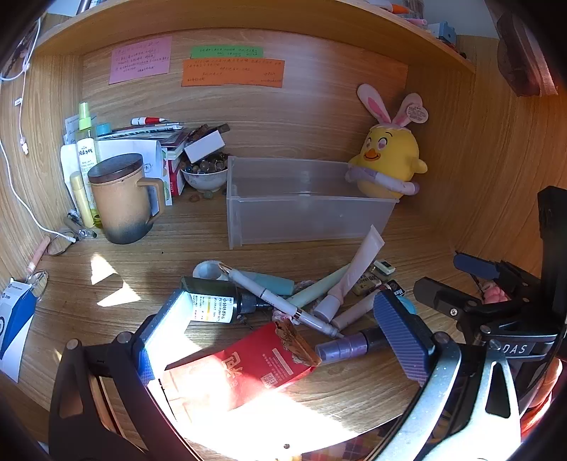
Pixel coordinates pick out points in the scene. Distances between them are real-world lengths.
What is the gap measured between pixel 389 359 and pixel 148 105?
0.580 m

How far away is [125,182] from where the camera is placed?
0.220 metres

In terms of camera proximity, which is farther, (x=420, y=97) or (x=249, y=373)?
(x=420, y=97)

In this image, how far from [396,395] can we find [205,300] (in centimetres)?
19.9

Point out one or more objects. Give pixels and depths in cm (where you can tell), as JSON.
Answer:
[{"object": "clear plastic bin", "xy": [312, 213]}, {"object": "lidded mug", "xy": [120, 199], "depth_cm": 22.4}, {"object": "white pen", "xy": [280, 301], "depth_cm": 19.9}, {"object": "dark green bottle", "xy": [212, 301], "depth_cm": 17.1}, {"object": "red packet", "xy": [248, 369], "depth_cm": 14.8}]

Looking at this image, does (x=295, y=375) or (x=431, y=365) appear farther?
(x=295, y=375)

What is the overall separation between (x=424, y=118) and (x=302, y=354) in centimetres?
50.4

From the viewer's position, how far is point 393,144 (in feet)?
1.230

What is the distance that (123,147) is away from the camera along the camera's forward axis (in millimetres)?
253

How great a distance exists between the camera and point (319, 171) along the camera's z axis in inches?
16.57

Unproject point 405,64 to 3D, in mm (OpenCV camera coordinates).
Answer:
(313, -423, 371)

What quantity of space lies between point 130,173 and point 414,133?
0.572 m

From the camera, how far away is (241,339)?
0.169m

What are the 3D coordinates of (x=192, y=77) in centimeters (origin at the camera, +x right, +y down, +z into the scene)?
(-18.3, -30.8, 33.3)

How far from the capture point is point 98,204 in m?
0.215

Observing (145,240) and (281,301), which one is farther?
(145,240)

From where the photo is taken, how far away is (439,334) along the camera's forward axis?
0.206 ft

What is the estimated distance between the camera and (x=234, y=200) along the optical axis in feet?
0.812
